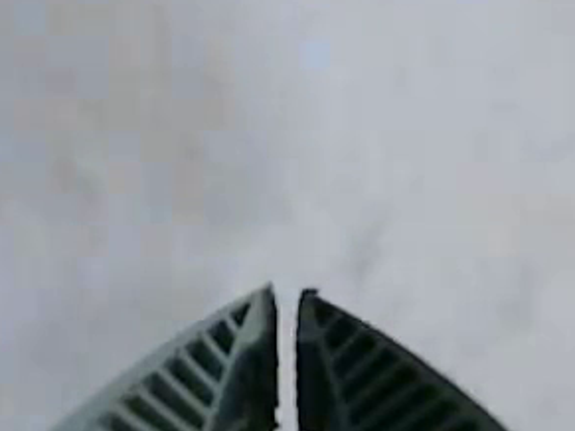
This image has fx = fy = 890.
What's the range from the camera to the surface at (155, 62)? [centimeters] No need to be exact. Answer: 14 cm
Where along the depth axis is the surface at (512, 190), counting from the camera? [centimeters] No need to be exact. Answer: 14 cm
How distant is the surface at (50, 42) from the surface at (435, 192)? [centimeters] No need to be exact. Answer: 7 cm
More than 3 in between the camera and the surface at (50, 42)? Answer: Yes
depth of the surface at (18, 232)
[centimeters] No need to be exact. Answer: 15 cm
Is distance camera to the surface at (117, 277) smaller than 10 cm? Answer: No
